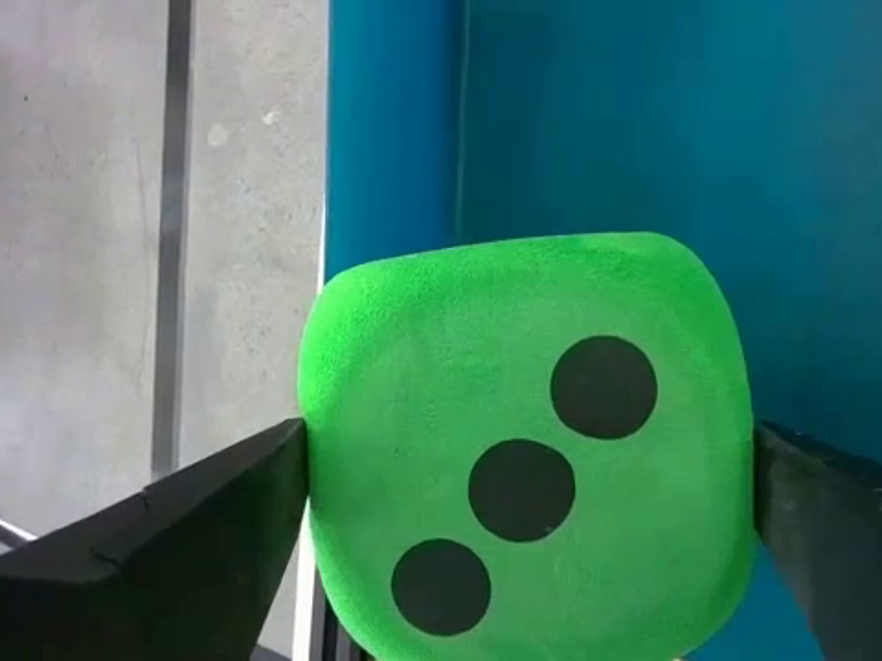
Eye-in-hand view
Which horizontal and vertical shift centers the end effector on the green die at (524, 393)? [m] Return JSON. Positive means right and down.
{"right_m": -0.002, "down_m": -0.013}
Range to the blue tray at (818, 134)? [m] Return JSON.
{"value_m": 0.167}
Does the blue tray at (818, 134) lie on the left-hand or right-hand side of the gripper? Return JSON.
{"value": "right"}
